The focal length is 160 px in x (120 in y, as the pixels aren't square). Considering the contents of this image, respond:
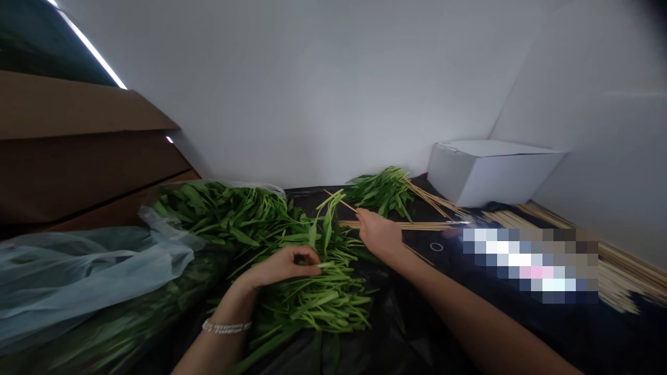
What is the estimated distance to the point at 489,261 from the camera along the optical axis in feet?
1.129

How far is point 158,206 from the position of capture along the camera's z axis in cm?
36.0

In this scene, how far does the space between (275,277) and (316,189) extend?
497 mm

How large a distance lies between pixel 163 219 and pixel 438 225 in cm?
63.4

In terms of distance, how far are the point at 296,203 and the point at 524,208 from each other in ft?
2.342

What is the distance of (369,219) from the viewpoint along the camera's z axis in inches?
11.83

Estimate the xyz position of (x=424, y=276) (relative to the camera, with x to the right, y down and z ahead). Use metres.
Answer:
(0.129, 0.174, 0.244)

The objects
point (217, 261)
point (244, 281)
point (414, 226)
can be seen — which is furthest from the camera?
point (414, 226)

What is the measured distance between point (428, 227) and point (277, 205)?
464mm

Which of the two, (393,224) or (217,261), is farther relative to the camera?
(217,261)

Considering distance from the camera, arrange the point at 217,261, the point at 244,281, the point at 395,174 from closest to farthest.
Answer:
the point at 244,281 → the point at 217,261 → the point at 395,174

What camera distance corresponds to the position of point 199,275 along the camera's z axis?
31.5cm

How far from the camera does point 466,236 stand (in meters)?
0.379

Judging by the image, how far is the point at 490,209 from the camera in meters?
0.470

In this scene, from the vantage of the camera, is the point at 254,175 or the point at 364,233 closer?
the point at 364,233

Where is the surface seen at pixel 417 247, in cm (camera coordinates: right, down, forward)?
(17.9, 17.6, 37.5)

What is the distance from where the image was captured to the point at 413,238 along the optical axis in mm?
398

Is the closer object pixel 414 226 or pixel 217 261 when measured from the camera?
pixel 217 261

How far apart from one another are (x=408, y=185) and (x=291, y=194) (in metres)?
0.472

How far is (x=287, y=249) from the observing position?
308mm

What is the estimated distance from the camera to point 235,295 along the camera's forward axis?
24.0 centimetres

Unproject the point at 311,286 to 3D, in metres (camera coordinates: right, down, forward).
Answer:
(-0.050, 0.234, 0.297)

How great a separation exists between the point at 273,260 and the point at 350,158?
61.2 cm
